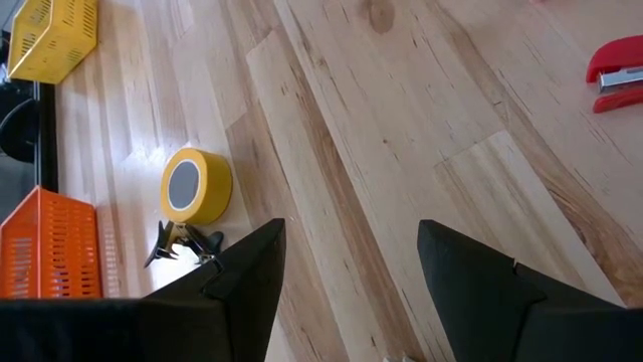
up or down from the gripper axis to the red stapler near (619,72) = Up.
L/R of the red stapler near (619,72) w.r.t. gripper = Right.
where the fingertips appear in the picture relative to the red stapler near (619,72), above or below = Below.
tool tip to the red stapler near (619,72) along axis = 4.3 cm.
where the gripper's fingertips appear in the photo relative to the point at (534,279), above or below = Above.
